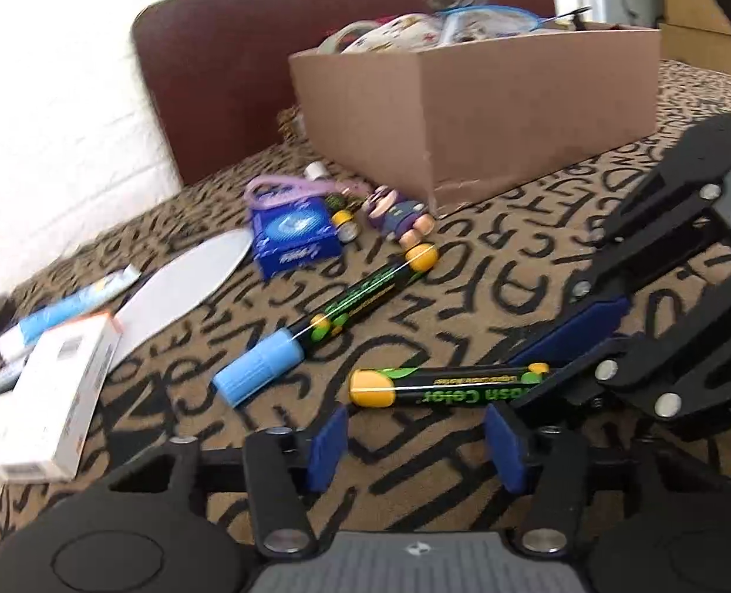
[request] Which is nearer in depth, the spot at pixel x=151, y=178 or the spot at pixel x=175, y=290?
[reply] The spot at pixel x=175, y=290
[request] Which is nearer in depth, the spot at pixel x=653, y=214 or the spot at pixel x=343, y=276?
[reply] The spot at pixel x=653, y=214
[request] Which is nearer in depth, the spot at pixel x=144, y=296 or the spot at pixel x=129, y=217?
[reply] The spot at pixel x=144, y=296
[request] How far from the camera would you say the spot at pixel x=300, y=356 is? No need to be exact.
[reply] ~19 cm
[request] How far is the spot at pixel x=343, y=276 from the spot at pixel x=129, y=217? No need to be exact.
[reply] ~36 cm
